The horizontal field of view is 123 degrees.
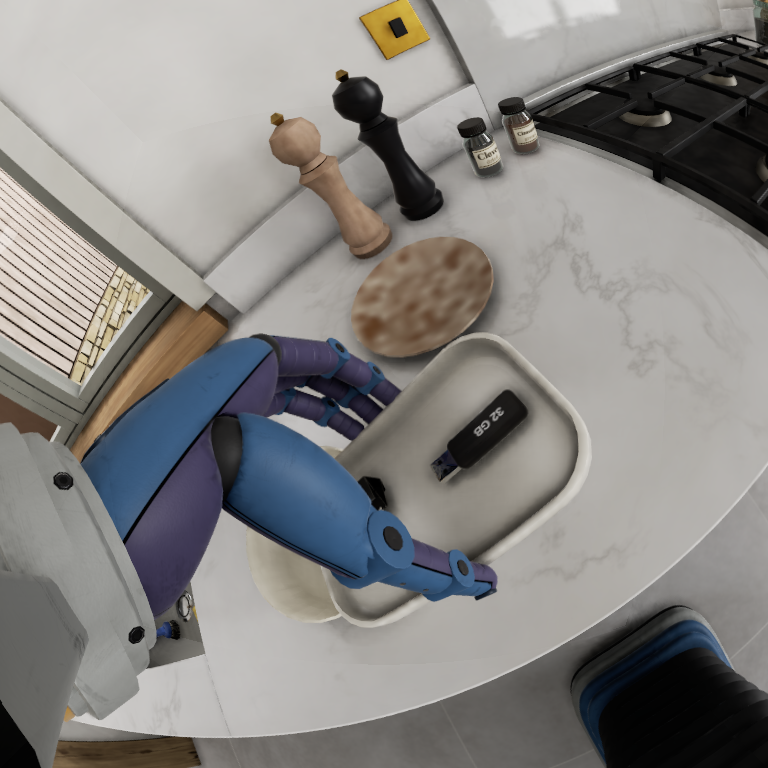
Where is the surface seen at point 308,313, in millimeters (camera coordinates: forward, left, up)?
(489, 106, 99)

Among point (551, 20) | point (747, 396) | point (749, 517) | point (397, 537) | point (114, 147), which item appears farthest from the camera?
point (749, 517)

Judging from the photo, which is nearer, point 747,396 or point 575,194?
point 747,396

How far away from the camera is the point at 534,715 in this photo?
0.686 meters

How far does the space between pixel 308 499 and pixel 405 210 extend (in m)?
0.474

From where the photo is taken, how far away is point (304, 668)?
25.2cm

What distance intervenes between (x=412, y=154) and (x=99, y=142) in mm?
489

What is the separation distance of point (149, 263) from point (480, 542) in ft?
1.908

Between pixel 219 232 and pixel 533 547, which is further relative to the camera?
pixel 219 232

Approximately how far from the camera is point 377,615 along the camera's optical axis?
0.171m

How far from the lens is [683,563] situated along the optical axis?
0.701 m

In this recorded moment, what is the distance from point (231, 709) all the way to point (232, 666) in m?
0.058

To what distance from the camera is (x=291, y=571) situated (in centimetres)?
28.4

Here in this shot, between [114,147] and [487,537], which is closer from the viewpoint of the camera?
[487,537]

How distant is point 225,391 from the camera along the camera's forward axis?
91 millimetres

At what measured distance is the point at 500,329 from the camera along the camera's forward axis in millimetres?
324

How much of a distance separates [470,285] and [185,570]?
0.354m

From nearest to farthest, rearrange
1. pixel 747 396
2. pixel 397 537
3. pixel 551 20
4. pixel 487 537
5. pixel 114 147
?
pixel 397 537
pixel 487 537
pixel 747 396
pixel 114 147
pixel 551 20

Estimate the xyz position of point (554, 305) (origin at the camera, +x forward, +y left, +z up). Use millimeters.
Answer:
(306, -161, 74)

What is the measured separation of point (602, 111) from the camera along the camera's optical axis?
41.5 cm

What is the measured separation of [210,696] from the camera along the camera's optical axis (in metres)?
0.272

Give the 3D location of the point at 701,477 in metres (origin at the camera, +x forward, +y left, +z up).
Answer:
(0.179, -0.228, -0.067)

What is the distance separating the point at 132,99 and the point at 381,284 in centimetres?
45.3
